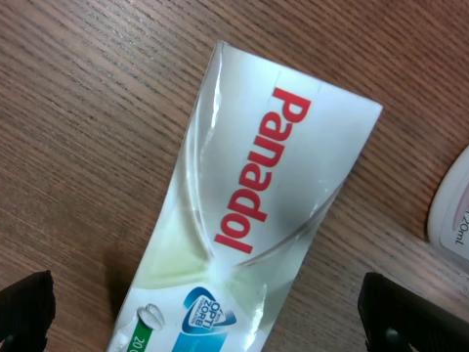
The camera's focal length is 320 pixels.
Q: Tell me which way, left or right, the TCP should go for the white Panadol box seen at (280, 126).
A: right
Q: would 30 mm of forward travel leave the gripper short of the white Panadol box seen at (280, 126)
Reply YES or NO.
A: NO
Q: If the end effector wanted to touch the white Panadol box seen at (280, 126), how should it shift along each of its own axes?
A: right by 21 mm, then up by 46 mm, then forward by 15 mm
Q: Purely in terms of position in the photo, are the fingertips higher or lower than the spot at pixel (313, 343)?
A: higher
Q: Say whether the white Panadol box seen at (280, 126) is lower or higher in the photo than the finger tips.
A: higher
